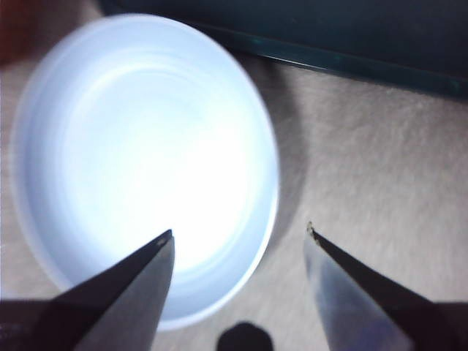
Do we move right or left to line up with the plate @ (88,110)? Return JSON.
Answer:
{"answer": "left"}
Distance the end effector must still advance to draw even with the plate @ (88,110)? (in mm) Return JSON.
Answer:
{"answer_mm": 148}
